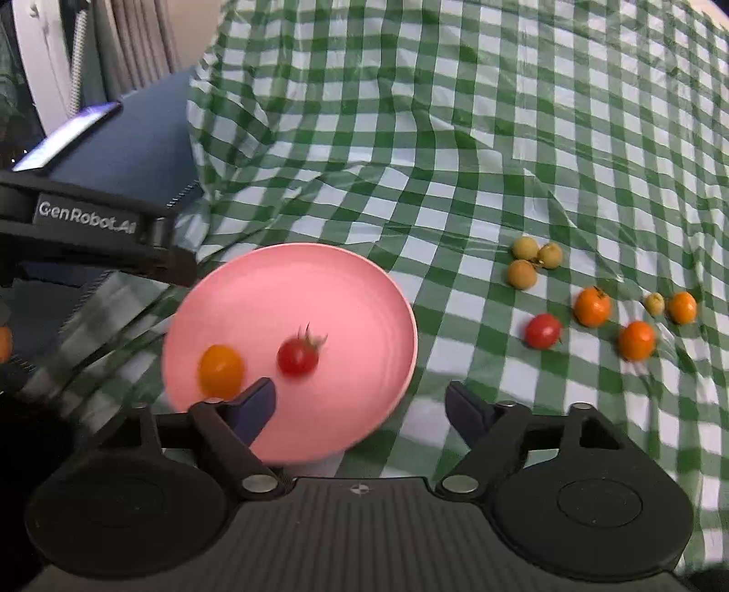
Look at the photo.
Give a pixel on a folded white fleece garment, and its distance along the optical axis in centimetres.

not found

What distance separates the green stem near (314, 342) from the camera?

26.4 centimetres

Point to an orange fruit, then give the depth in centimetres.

(220, 370), 21.8 centimetres

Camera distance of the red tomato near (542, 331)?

25.2 centimetres

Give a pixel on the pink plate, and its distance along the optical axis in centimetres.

(292, 283), 29.9 centimetres

